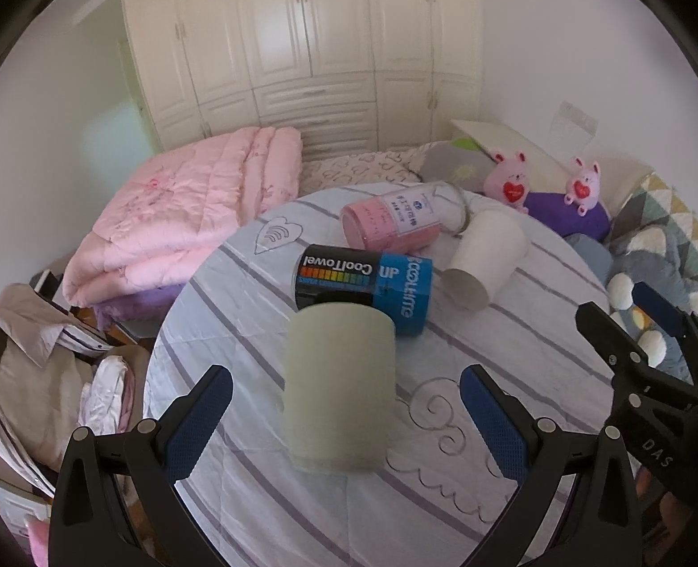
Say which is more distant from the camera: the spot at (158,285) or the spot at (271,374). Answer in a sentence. It would be the spot at (158,285).
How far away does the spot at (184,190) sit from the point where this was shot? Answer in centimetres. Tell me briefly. About 81.9cm from the camera.
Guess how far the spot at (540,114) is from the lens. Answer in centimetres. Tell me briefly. Depth: 97.8cm.
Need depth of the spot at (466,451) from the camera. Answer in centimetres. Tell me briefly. Close to 16.3cm.
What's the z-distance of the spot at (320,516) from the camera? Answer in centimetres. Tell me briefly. Somewhere near 13.9cm.
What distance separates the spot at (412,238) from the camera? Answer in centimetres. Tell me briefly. Maybe 26.2cm.
